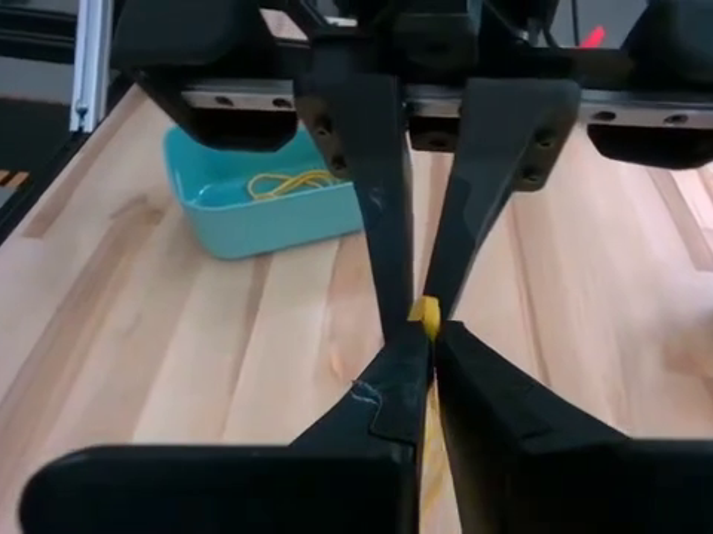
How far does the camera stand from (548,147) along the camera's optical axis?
131mm

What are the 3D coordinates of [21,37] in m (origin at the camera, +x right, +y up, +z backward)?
(-0.347, 0.238, -0.523)

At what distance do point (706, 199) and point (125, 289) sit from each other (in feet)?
1.609

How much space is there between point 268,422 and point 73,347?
12.9 cm

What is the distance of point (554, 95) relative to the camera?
0.115 meters

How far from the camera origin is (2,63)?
0.515 metres

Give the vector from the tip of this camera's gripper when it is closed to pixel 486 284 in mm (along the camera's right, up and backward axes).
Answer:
(76, 5, -238)

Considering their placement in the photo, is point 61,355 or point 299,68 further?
point 61,355

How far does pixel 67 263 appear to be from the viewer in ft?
1.129

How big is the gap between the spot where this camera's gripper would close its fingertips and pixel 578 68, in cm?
8.8

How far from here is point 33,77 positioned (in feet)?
1.653

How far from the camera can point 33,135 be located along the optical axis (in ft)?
1.436

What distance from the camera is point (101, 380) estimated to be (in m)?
0.288

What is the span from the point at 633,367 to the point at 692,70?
0.813ft

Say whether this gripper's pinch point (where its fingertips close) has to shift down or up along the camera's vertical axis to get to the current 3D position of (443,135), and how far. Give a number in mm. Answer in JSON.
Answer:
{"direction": "up", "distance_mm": 62}

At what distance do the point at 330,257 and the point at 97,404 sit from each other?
16.9 centimetres

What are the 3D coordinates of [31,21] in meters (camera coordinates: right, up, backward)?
(-0.345, 0.262, -0.536)

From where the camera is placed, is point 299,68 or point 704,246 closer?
point 299,68

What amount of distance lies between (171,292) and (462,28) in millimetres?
266

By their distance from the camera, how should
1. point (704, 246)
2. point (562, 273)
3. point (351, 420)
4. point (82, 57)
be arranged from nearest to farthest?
1. point (351, 420)
2. point (562, 273)
3. point (704, 246)
4. point (82, 57)

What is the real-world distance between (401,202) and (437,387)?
0.173 feet

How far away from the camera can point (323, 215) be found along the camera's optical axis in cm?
34.0

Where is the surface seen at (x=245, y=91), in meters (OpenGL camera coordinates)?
(-0.035, 0.056, -0.155)

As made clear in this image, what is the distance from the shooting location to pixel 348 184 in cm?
32.3

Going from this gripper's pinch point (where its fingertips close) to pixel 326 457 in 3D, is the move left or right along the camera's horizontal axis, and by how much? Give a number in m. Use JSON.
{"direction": "left", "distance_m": 0.021}

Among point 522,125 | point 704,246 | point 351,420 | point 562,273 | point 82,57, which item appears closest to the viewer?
point 351,420

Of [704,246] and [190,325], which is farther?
[704,246]
